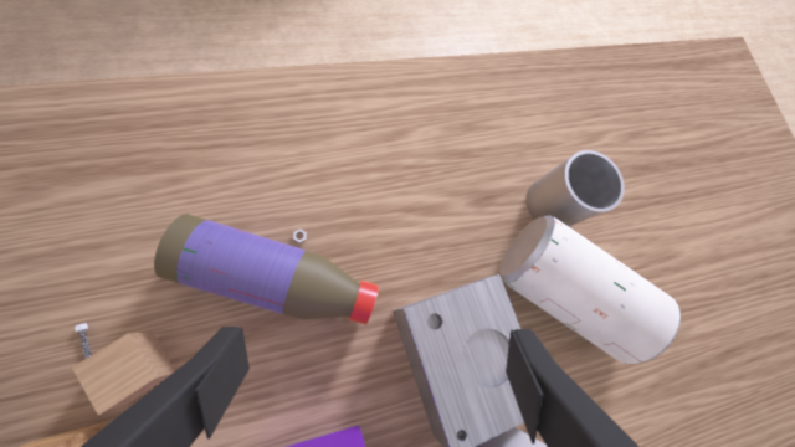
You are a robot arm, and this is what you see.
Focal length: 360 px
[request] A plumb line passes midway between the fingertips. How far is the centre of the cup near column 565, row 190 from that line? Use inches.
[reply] ~8.8 inches
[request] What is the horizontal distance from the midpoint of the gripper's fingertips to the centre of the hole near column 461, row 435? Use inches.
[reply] ~3.7 inches
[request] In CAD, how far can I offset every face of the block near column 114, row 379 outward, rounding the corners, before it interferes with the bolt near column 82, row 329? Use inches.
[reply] ~0.2 inches
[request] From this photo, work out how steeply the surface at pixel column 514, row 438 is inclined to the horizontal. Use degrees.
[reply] ~90 deg
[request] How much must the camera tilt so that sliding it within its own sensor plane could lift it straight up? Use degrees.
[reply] ~72 deg
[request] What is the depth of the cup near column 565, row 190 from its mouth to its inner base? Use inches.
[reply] ~2.1 inches
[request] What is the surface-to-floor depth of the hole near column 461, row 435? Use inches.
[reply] ~0.3 inches
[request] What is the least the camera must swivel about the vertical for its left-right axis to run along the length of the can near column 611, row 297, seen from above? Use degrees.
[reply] ~33 deg
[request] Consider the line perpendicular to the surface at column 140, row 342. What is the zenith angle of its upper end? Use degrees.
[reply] ~89 deg
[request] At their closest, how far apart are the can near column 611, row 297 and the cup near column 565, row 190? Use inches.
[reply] ~0.5 inches
